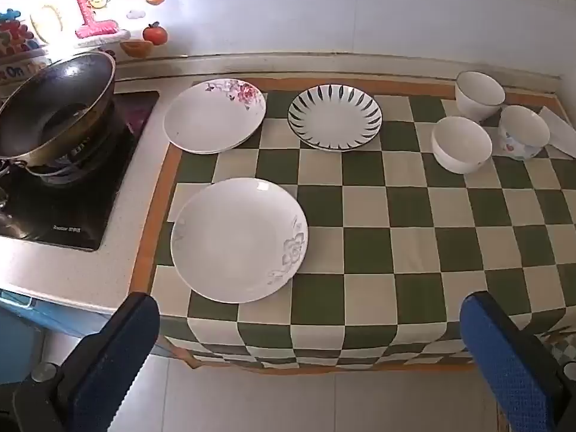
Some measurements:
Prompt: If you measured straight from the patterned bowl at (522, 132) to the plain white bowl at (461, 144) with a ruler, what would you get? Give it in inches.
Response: Around 6.1 inches.

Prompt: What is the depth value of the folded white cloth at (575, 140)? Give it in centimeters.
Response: The depth is 64.2 centimeters.

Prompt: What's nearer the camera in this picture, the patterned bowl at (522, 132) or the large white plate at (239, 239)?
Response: Pretty sure it's the large white plate.

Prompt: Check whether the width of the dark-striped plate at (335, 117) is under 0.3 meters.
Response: yes

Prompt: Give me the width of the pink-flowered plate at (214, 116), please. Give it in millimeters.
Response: Somewhere near 204 millimeters.

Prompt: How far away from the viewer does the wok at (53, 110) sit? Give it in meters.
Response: Close to 0.630 meters.

